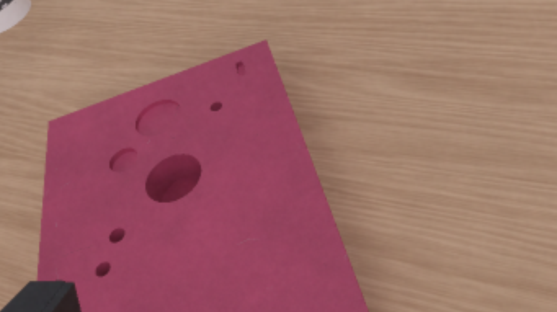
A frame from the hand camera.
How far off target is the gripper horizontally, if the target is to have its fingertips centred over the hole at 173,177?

roughly 13.7 cm

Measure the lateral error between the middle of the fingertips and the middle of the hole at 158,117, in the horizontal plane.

roughly 18.1 cm

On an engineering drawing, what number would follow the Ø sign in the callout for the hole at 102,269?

roughly 0.7 cm

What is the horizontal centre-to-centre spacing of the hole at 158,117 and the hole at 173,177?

roughly 4.7 cm

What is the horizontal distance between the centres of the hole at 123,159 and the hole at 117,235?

roughly 4.7 cm

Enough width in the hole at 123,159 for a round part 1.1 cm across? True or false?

true

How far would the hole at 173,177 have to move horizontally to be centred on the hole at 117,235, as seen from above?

roughly 3.8 cm

